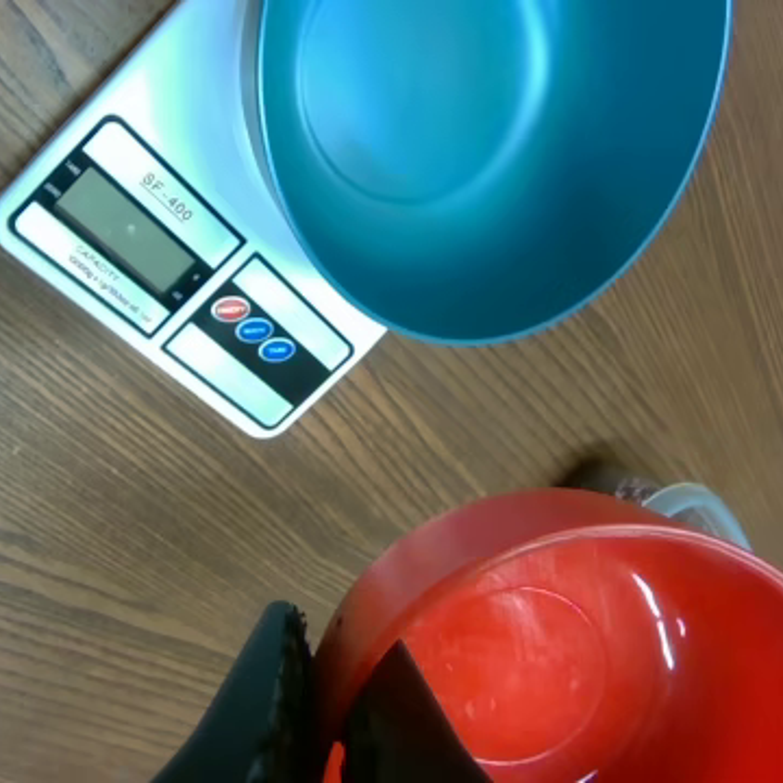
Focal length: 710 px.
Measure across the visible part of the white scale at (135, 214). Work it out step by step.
Physical size ≈ 14.9 cm
Opposite edges: (99, 94), (371, 347)
Apparent size = sqrt((371 - 99)^2 + (347 - 94)^2) = 371 px
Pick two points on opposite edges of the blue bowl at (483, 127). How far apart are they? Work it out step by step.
Physical size ≈ 14.8 cm
Opposite edges: (270, 171), (690, 171)
Apparent size = 690 - 270 = 420 px
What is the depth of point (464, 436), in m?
0.40
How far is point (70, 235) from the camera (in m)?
0.25
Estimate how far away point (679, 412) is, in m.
0.48
